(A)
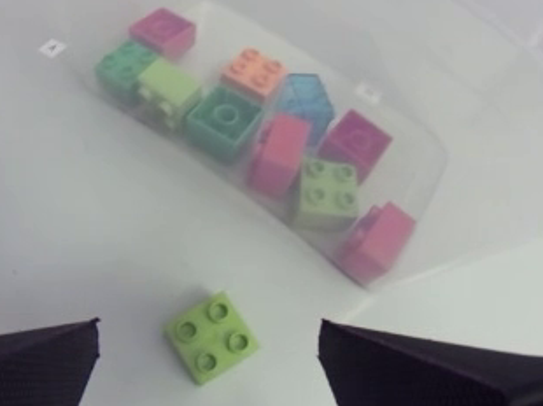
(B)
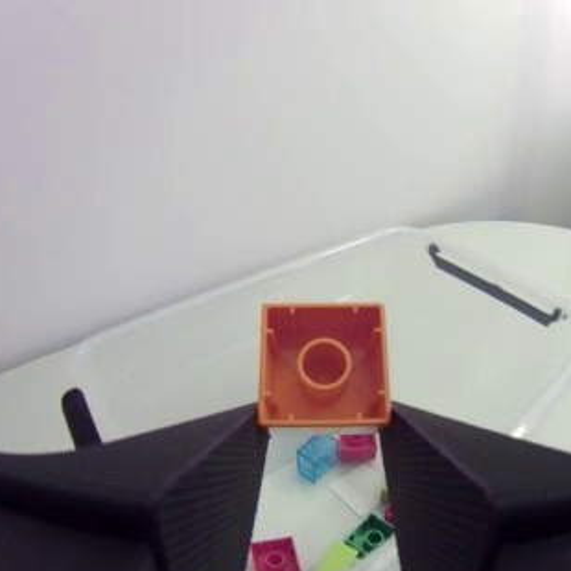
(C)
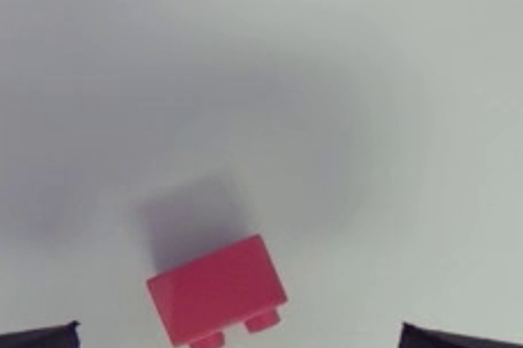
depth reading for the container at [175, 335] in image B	24.0 cm
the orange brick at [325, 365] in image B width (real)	3.3 cm
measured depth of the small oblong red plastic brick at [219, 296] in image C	12.9 cm
